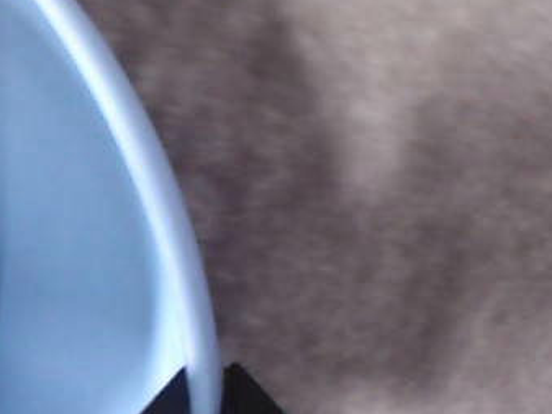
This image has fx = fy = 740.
Give me the depth of the surface at (41, 225). 143 millimetres.
What's the camera's distance to the blue plate at (66, 249)? 141 millimetres.
Camera distance of the surface at (305, 81)? 127 millimetres.
Estimate the camera's range to the surface at (154, 139). 129 millimetres.
How far is the blue plate at (66, 249) away from the surface at (41, 225)? 7 millimetres.
Report the point-to-point distance between the surface at (407, 43) and the surface at (305, 81). 18 millimetres.
What's the z-distance of the surface at (436, 228) from the camera? 122 millimetres.
